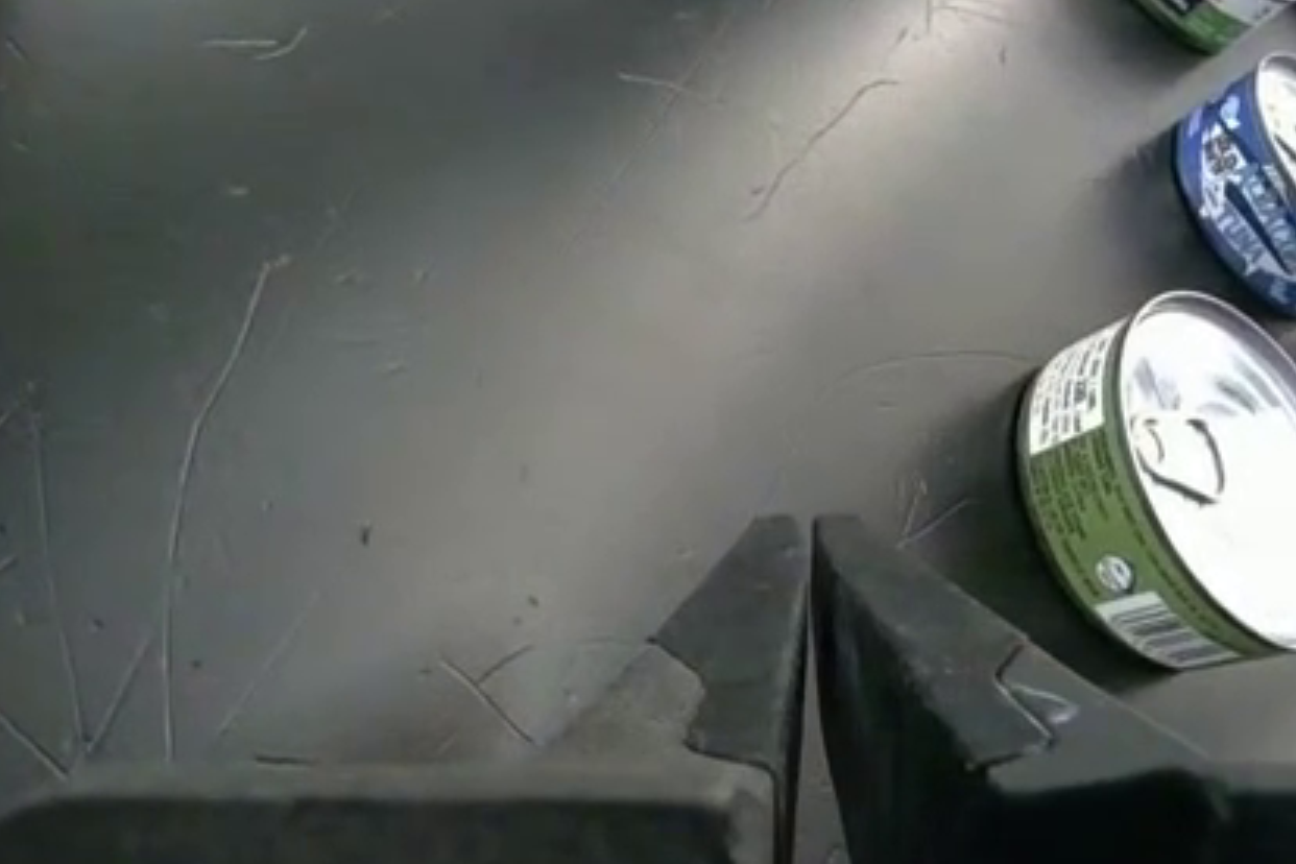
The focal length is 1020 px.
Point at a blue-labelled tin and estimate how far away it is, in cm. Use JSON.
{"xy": [1288, 170], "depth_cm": 30.7}
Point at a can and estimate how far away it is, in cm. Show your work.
Pixel: (1191, 489)
Endpoints: (1109, 329), (1270, 651)
Apparent size = √((1270 − 1109)² + (651 − 329)²) = 360 px
Real size ≈ 7.5 cm
Depth = focal length × real size / apparent size = 1020 × 7.5 / 360 = 21.2 cm
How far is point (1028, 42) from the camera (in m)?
0.319
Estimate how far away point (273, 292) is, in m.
0.161
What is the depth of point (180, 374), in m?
0.148
